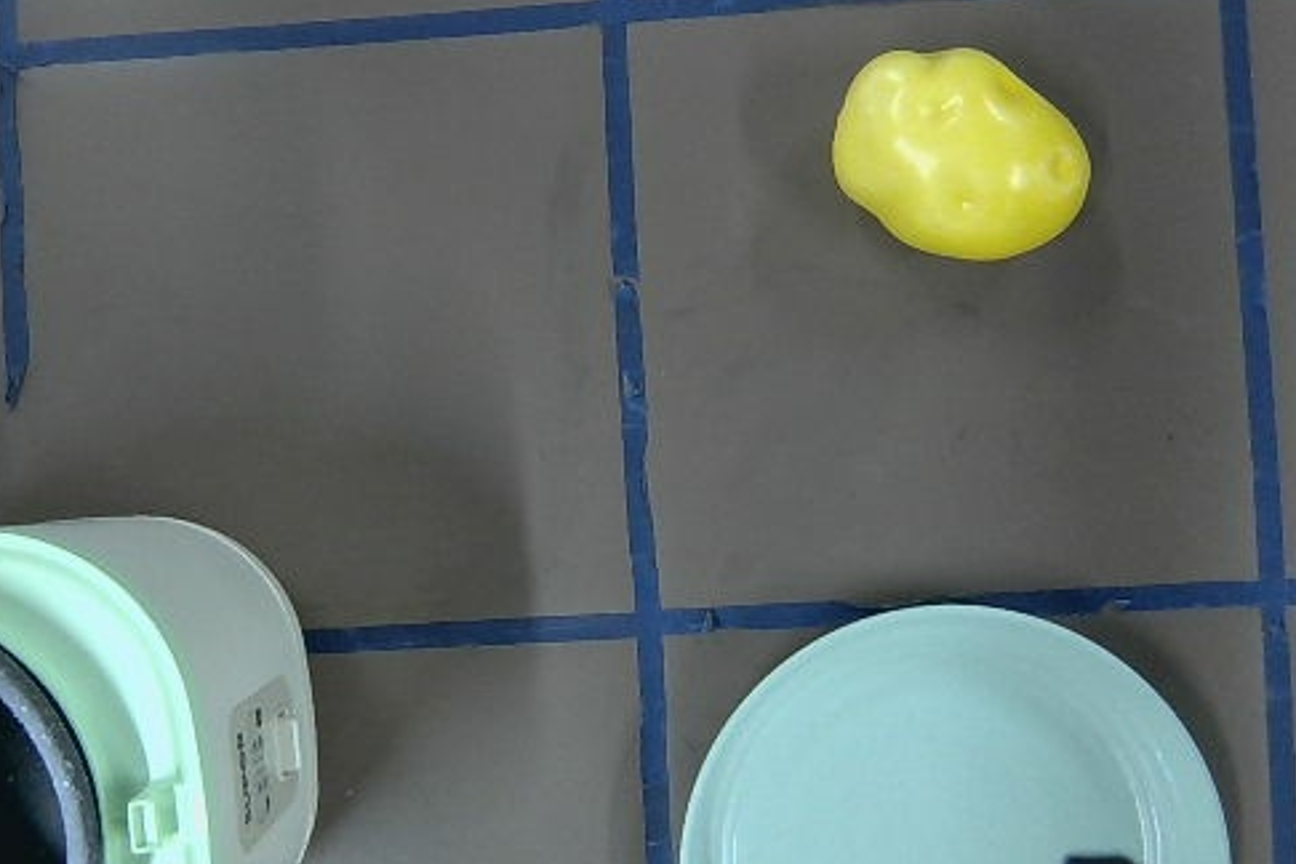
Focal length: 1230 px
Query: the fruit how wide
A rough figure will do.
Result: Around 0.09 meters, I'd say.
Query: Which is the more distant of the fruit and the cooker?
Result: It would be the fruit.
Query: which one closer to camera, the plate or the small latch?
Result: It's the small latch.
